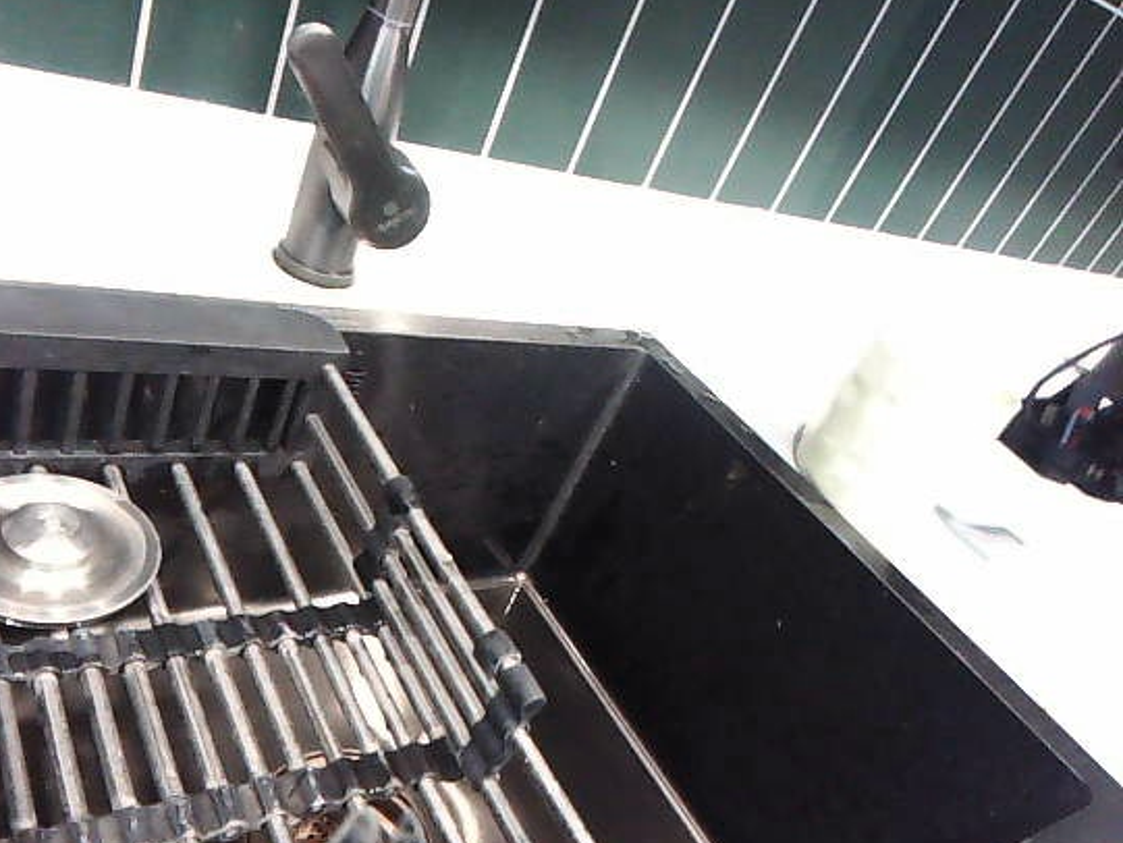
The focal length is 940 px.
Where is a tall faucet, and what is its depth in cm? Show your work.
Location: (364, 192)
Edges: (351, 281), (353, 32)
Size in pixels = sqrt((353 - 351)^2 + (281 - 32)^2) = 249 px
Actual size: about 12.9 cm
Depth = focal length * actual size / size in pixels = 940 * 12.9 / 249 = 48.7 cm
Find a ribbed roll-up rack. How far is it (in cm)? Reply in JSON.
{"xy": [206, 723], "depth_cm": 36.0}
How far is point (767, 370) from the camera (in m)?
0.678
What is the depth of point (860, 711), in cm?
50.2
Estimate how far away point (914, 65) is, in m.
0.777
